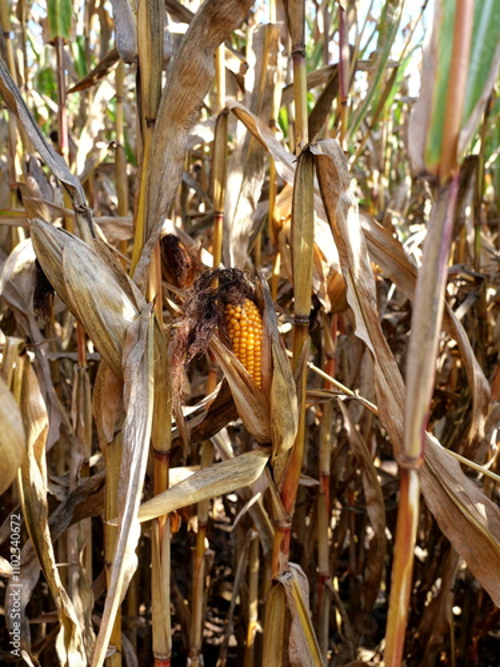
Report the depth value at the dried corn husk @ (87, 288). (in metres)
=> 1.152 metres
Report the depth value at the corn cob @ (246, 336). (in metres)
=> 1.228 metres
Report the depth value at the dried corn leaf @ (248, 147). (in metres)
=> 1.622 metres
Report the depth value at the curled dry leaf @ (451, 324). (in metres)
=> 1.360 metres
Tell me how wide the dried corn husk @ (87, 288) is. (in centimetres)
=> 7.0 centimetres
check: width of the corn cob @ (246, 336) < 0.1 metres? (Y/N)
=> Y
